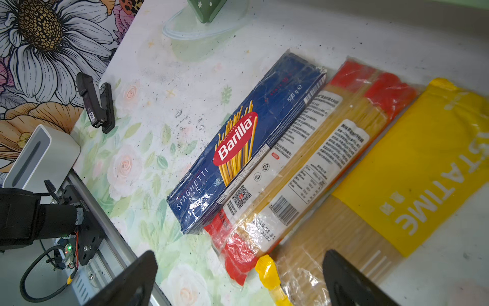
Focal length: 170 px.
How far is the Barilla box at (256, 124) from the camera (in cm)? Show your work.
True span ≈ 26.1 cm
Edges: (178, 220), (308, 62)
Apparent span = √((308 - 178)² + (220 - 62)²) = 205 px
Depth = focal length · true span / apparent span = 170 · 26.1 / 205 = 21.6 cm
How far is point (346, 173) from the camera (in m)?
0.191
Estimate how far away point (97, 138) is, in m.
0.441
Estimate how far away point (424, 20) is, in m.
0.209
